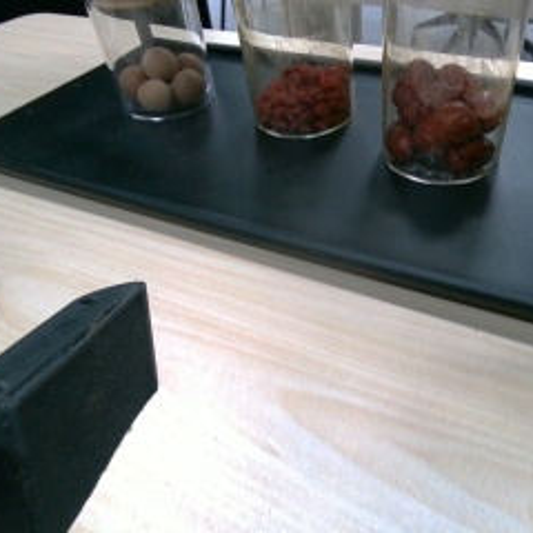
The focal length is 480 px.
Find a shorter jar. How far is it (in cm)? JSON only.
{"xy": [147, 29], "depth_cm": 28.3}
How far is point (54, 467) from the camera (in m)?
0.064
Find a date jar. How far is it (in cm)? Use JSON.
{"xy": [451, 45], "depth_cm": 20.6}
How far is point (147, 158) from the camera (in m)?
0.287
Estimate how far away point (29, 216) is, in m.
0.267
